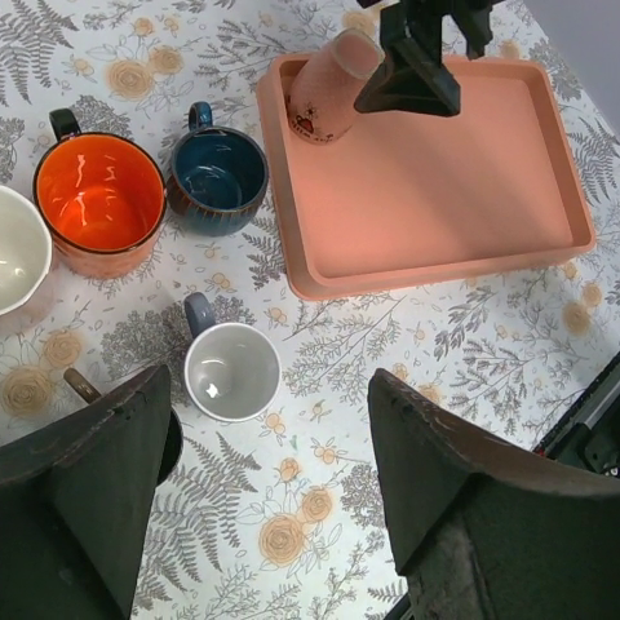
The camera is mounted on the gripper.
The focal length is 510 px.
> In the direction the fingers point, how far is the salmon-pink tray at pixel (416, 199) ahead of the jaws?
about 336 mm
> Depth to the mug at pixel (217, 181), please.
about 456 mm
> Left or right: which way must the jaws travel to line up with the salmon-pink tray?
right
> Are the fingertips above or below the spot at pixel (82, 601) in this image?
above
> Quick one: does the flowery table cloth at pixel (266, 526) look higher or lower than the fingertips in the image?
lower
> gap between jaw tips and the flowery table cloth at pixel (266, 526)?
about 312 mm
